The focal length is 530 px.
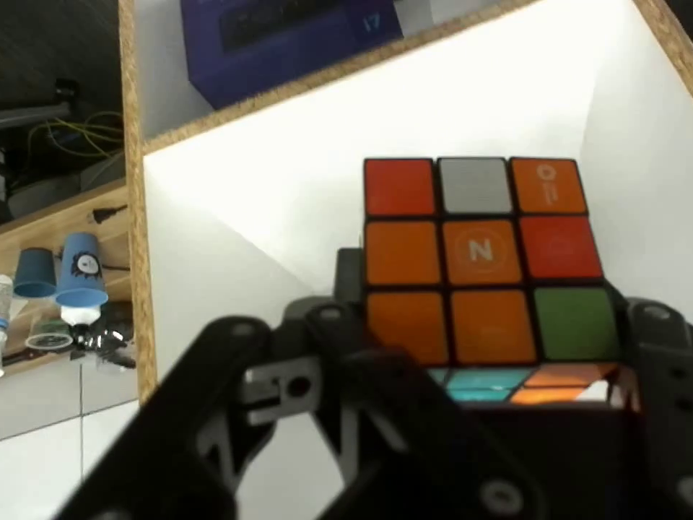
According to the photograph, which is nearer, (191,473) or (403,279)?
(191,473)

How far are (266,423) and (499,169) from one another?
98mm

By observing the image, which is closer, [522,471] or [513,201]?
[522,471]

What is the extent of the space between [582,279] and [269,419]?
86 millimetres

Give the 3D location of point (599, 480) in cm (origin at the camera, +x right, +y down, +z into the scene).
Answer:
(3.8, 3.3, 7.7)

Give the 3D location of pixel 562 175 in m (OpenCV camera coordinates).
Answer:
(0.064, -0.025, 0.155)

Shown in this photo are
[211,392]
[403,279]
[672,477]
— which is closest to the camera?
[672,477]

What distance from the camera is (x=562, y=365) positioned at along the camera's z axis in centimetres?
12.4

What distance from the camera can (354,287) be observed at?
0.14 meters

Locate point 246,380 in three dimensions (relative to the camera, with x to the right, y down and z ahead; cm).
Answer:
(-1.9, 2.3, 10.3)

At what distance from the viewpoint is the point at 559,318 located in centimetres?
13.0

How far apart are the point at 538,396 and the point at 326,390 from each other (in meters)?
0.06

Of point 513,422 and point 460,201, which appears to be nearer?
point 513,422

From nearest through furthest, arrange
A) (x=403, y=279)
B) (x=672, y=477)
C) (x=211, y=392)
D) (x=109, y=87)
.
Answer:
(x=672, y=477) → (x=211, y=392) → (x=403, y=279) → (x=109, y=87)

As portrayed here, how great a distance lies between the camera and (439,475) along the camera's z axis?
7.0 cm

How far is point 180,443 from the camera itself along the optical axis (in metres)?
0.08

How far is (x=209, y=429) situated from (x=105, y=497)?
19 mm

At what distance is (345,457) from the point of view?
105 mm

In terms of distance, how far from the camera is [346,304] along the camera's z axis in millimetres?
132

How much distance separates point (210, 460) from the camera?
88 mm

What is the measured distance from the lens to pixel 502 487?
6.7 centimetres

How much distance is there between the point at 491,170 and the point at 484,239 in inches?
1.01

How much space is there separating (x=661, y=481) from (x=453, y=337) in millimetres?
63
